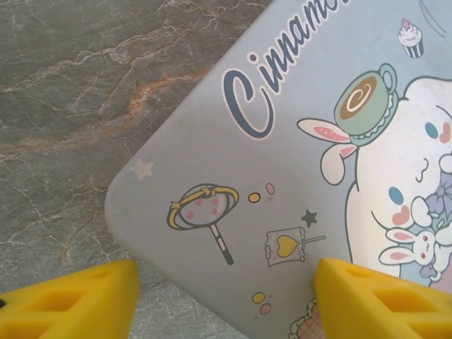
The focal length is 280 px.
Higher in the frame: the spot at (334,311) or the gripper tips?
the gripper tips

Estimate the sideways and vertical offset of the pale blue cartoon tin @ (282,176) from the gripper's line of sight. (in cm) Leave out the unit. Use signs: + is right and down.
(1.8, -3.0)

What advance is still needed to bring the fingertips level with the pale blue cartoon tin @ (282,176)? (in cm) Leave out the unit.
1.2

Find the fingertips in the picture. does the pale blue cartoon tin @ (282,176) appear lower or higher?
higher

